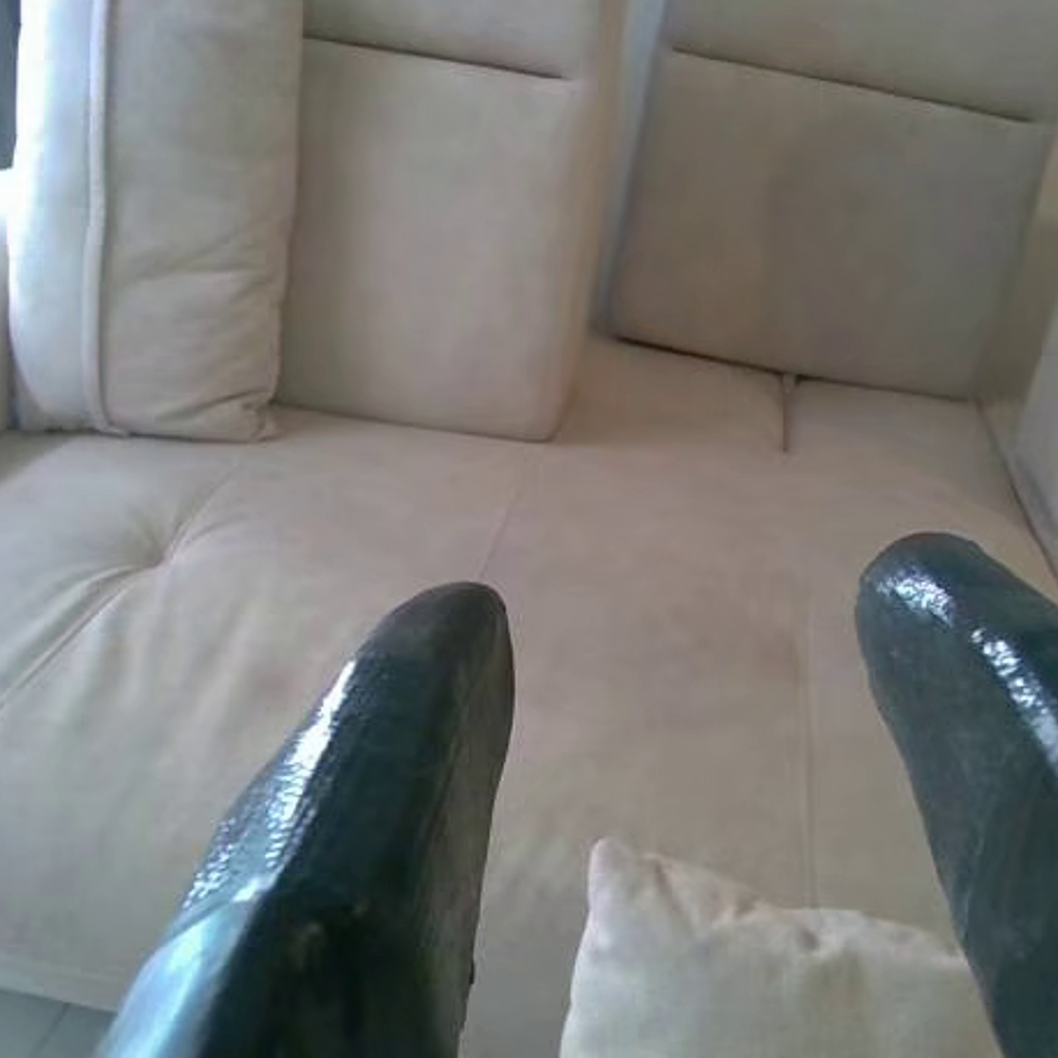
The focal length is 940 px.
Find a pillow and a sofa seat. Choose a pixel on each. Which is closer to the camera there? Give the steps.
Pillow: at (160, 54), depth: about 84.2 cm
Sofa seat: at (102, 620), depth: about 72.0 cm
Depths: 72.0 < 84.2
Answer: sofa seat
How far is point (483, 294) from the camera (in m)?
0.960
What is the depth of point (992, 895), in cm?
7.1
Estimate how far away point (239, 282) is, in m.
0.897
